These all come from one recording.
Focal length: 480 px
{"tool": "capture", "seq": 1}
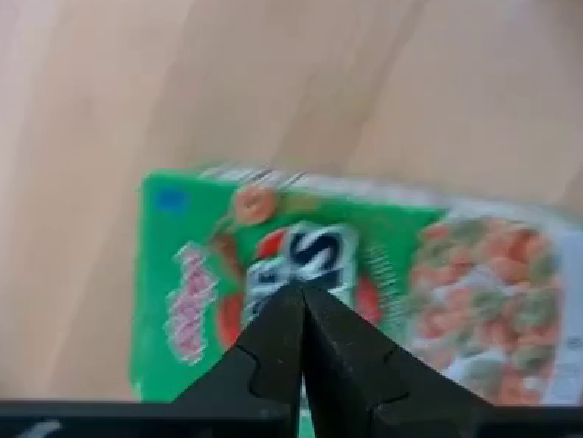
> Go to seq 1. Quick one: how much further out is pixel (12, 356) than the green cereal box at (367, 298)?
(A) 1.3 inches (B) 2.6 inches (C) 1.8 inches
(B) 2.6 inches
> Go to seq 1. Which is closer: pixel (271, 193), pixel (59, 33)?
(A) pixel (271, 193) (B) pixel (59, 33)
(A) pixel (271, 193)
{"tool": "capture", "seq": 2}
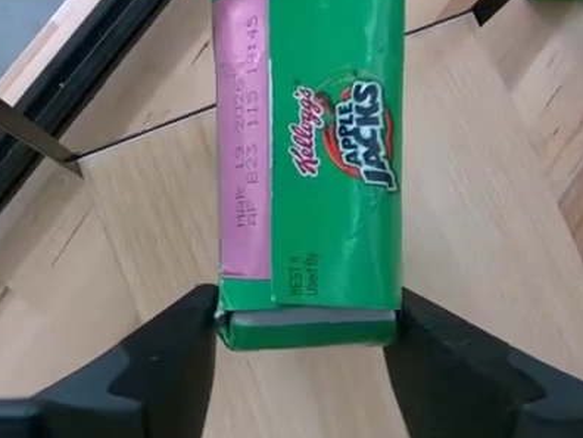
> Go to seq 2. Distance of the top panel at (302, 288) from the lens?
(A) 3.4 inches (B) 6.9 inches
(A) 3.4 inches
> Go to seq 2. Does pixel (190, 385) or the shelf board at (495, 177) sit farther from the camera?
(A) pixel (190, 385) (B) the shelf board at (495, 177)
(B) the shelf board at (495, 177)
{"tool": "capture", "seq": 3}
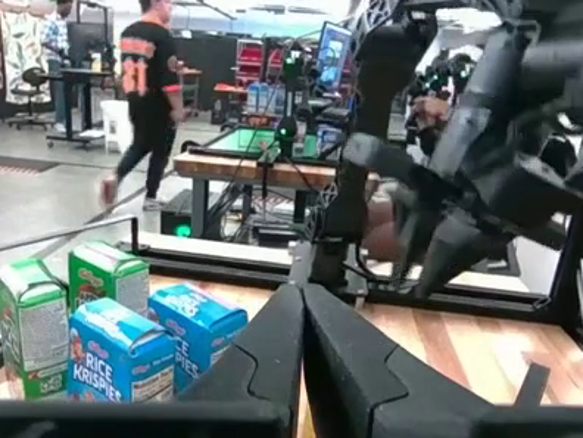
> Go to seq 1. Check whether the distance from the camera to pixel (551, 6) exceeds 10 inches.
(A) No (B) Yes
(A) No
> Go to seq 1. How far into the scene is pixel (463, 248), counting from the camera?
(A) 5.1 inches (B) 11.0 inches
(A) 5.1 inches
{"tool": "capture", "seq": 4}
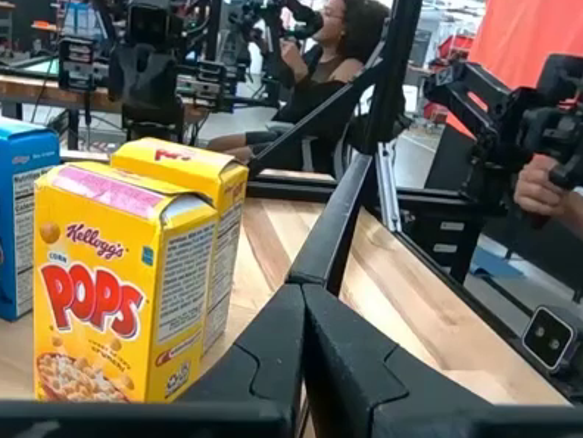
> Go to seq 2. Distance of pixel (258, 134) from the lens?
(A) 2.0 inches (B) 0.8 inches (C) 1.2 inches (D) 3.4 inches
(D) 3.4 inches
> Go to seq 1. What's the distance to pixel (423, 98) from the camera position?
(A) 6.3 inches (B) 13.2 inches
(A) 6.3 inches
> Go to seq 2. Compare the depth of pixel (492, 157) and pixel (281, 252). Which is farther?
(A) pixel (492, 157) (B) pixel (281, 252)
(A) pixel (492, 157)
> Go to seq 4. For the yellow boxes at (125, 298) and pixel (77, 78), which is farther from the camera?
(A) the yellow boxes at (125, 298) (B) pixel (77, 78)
(B) pixel (77, 78)
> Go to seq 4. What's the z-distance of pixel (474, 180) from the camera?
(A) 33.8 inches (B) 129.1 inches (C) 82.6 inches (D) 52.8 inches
(A) 33.8 inches
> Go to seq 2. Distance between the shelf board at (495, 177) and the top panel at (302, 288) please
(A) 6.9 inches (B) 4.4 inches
(A) 6.9 inches
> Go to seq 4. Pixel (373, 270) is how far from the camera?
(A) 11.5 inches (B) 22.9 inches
(B) 22.9 inches
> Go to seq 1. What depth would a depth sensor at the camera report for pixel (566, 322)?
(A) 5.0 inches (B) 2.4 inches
(A) 5.0 inches
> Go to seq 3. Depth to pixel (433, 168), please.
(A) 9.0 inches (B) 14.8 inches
(B) 14.8 inches
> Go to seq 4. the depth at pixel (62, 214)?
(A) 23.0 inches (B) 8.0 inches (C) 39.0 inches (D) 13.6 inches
(B) 8.0 inches
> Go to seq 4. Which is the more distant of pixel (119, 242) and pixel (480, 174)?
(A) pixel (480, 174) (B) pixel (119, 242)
(A) pixel (480, 174)
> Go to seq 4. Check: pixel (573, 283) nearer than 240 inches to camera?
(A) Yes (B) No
(A) Yes
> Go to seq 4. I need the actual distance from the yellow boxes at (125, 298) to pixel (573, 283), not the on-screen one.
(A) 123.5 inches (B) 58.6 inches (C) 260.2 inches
(A) 123.5 inches
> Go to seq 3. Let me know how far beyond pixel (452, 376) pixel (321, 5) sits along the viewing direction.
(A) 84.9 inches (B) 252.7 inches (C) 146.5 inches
(C) 146.5 inches
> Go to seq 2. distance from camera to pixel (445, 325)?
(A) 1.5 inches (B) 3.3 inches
(B) 3.3 inches
